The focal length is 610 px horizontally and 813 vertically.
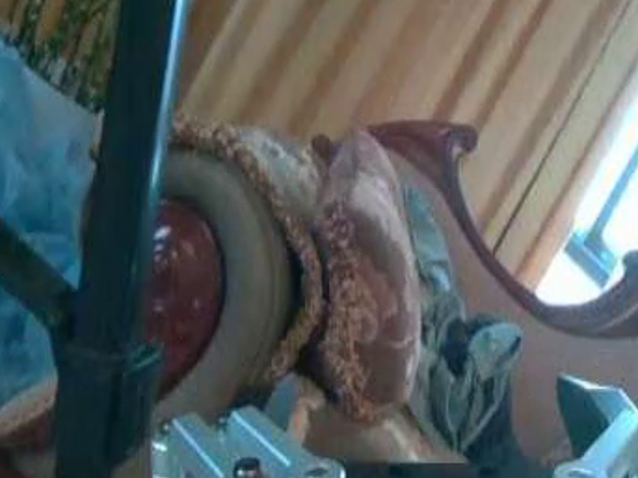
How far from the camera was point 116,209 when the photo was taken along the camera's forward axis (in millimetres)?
260

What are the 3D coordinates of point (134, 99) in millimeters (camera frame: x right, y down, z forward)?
(-74, -43, 256)

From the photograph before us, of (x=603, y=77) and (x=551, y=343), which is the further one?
(x=603, y=77)

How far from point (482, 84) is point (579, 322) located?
0.776m

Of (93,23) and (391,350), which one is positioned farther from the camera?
(93,23)

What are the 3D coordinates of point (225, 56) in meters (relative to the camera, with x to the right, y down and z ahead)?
(-0.313, -0.473, 2.129)

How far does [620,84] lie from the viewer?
2.083 m

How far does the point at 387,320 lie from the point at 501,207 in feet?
4.389

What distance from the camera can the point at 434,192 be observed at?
168.3cm

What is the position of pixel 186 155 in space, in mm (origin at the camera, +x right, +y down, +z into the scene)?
(-173, -85, 838)

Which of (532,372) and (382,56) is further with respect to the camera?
(382,56)

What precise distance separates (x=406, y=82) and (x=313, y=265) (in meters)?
1.378

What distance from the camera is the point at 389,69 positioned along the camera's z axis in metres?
2.162

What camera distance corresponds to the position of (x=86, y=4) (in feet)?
6.077

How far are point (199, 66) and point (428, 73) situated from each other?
2.625 feet

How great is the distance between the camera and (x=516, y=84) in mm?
2134

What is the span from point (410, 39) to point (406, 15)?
69 millimetres

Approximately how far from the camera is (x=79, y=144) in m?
1.493

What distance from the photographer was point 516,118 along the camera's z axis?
2.134 m

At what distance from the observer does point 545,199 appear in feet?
6.950

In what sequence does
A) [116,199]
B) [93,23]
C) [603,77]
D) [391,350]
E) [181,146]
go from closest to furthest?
1. [116,199]
2. [181,146]
3. [391,350]
4. [93,23]
5. [603,77]

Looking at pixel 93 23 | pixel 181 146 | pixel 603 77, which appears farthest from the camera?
pixel 603 77

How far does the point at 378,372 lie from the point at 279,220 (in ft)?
0.757
